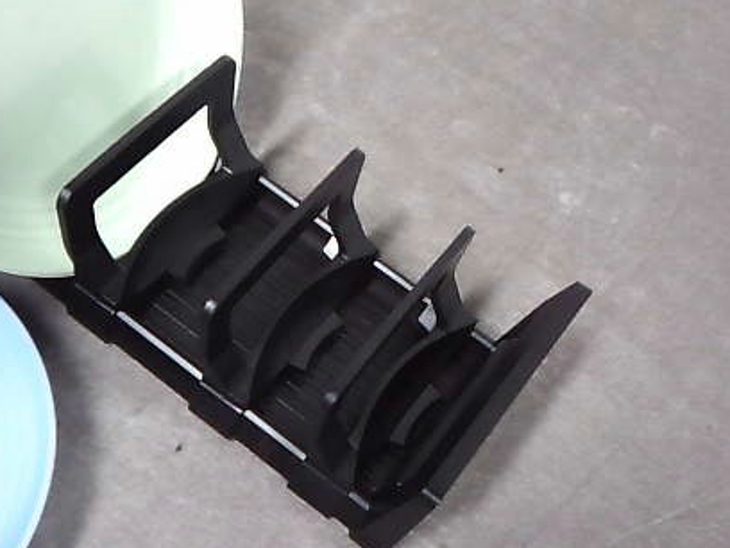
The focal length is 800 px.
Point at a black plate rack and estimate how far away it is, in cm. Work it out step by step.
Pixel: (355, 373)
Opposite edges: (108, 150), (490, 429)
Size in the image = sqrt((490 - 108)^2 + (429 - 150)^2) = 473 px
Actual size: about 18.0 cm
Distance = focal length * actual size / size in the image = 800 * 18.0 / 473 = 30.4 cm
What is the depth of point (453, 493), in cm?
36.1
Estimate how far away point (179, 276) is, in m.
0.368
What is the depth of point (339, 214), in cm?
36.2
